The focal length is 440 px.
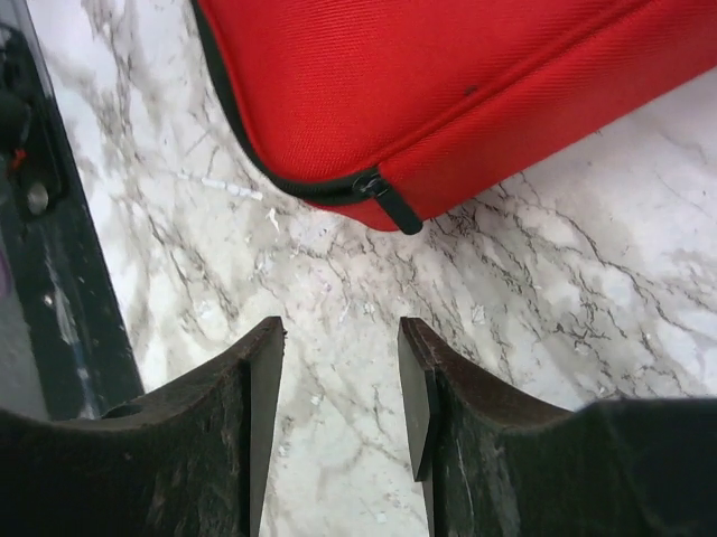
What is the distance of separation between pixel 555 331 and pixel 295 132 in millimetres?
168

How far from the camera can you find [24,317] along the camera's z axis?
433 millimetres

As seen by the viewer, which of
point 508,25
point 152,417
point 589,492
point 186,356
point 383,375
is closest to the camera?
point 589,492

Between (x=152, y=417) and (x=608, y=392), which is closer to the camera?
(x=152, y=417)

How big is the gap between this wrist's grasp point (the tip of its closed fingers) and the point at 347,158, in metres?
0.079

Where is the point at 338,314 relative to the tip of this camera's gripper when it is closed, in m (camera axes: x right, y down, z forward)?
(-0.007, 0.011, 0.141)

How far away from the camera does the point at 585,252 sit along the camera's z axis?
23.1 centimetres

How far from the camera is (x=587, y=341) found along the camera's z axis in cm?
22.9

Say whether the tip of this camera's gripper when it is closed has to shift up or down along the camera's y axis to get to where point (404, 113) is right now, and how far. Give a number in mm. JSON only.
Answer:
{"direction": "up", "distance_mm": 83}

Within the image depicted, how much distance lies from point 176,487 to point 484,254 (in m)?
0.218

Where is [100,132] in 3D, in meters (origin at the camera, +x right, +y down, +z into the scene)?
(-0.241, -0.128, 0.404)

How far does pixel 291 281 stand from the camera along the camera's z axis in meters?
0.307

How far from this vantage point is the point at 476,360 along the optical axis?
252 millimetres

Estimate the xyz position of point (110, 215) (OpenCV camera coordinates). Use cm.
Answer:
(-22.4, -4.9, 39.1)

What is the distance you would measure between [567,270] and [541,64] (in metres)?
0.114

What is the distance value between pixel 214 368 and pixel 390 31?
0.150 metres

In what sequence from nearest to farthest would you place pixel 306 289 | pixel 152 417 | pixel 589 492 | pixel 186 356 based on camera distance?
pixel 589 492 → pixel 152 417 → pixel 306 289 → pixel 186 356

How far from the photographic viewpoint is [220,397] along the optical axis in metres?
0.082

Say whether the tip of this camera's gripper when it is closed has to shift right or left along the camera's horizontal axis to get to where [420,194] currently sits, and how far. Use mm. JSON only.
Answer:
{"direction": "right", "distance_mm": 35}

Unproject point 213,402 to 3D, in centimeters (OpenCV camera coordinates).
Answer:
(-2.7, 2.4, 7.9)

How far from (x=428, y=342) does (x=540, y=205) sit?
160 mm

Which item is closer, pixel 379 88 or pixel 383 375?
pixel 379 88

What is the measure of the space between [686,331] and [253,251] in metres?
0.264

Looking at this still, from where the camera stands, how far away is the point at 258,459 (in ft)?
0.360

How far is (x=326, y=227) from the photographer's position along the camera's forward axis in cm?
29.7

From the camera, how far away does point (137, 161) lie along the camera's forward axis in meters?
0.380

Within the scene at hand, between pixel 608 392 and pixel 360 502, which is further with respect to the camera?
pixel 360 502
